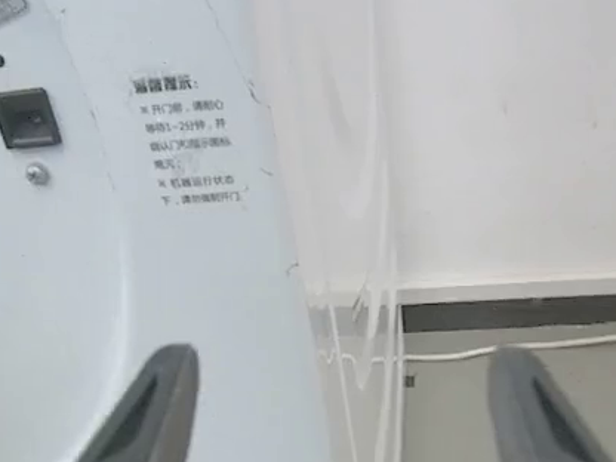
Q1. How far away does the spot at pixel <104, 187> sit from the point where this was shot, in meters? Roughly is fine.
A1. roughly 0.29 meters

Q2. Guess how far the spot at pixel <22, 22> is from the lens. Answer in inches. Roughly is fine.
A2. roughly 11 inches

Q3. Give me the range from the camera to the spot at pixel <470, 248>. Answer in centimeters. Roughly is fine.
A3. roughly 85 centimeters

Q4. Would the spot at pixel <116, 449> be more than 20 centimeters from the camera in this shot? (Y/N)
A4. N

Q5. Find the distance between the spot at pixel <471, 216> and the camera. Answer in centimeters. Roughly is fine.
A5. roughly 84 centimeters

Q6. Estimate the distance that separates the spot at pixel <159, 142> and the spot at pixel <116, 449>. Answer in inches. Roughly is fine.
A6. roughly 7 inches

